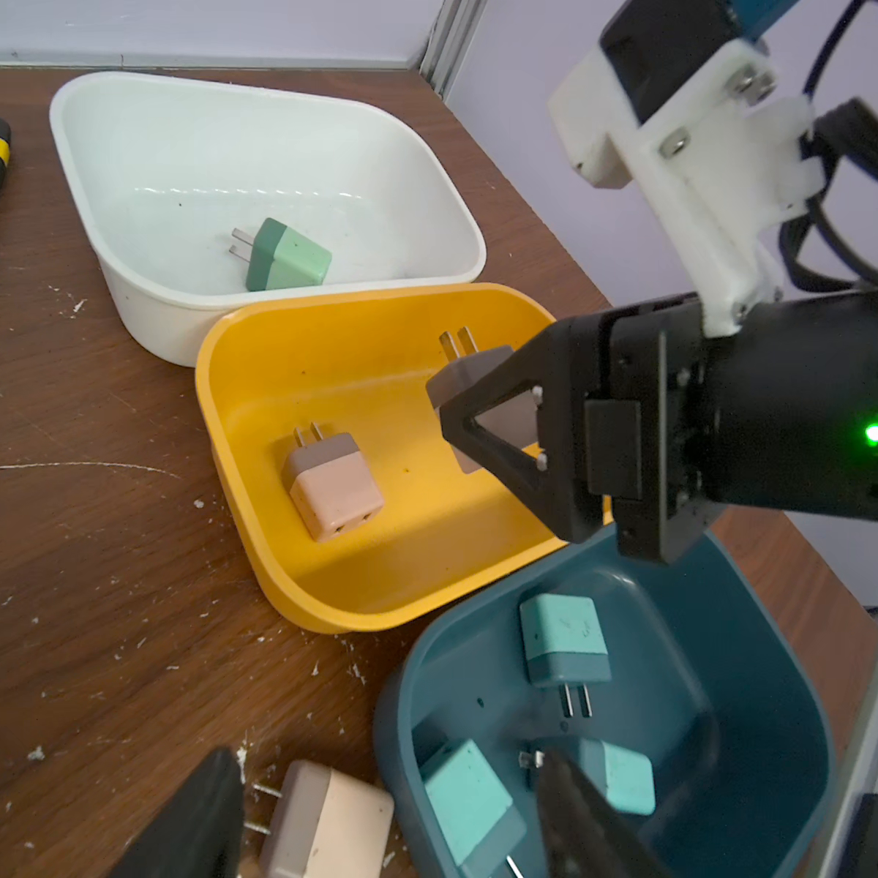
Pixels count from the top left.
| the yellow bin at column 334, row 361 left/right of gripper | left |
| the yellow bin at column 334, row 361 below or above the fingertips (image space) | above |
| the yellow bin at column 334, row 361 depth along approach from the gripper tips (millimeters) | 241 |
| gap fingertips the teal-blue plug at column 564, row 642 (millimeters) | 211 |
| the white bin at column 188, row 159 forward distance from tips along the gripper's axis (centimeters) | 32.6 |
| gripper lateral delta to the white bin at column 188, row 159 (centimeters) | left: 13.1 |
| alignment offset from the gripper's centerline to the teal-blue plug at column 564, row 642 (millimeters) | right: 102, then down: 113 |
